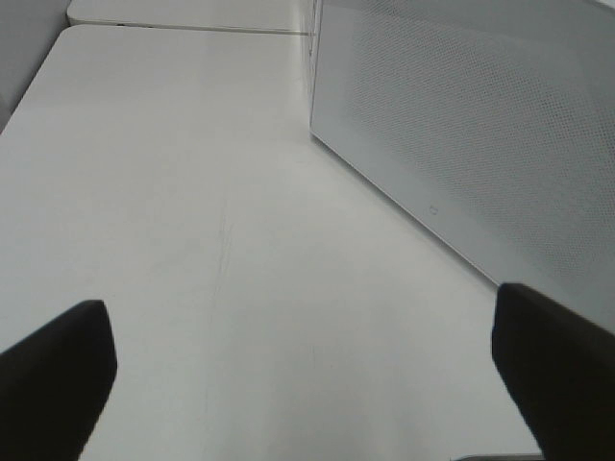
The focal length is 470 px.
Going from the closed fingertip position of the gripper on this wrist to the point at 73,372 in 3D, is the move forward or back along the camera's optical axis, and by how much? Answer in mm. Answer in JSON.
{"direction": "back", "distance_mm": 19}

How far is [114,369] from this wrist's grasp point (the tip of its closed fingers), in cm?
5.0

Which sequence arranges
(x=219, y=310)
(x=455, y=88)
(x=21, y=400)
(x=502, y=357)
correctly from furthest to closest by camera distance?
(x=219, y=310), (x=455, y=88), (x=502, y=357), (x=21, y=400)

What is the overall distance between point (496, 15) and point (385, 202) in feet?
0.714

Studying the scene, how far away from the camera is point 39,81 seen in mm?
577

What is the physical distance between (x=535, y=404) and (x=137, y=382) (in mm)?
314

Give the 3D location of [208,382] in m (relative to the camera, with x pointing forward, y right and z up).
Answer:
(0.355, -0.073, -0.129)

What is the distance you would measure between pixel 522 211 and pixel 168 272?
0.292 meters

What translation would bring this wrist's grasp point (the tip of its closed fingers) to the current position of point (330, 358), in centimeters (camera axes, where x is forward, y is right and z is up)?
(25.2, 1.9, -8.5)

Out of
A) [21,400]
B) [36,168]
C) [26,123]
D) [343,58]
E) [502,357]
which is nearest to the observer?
[21,400]

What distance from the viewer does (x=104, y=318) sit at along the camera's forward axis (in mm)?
118

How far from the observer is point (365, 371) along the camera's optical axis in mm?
368

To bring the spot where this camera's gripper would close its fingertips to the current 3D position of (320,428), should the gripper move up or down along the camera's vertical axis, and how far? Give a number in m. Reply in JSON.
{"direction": "down", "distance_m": 0.124}

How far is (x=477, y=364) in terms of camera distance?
1.241 feet

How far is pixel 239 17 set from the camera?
70.1cm

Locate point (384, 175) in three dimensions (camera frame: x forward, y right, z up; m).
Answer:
(0.464, 0.077, 0.034)

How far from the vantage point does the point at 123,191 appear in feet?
1.548

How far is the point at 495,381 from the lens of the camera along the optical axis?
37.0cm

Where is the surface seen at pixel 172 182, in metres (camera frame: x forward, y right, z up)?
(0.483, -0.136, 0.027)

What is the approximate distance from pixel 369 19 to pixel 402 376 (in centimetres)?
28.3

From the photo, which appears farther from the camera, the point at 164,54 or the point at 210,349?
the point at 164,54

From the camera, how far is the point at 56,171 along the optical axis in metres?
0.484

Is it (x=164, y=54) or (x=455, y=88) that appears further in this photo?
(x=164, y=54)

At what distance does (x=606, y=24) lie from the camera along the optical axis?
256mm

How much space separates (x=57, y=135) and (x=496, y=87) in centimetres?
44.2

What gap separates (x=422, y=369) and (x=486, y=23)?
25.5cm
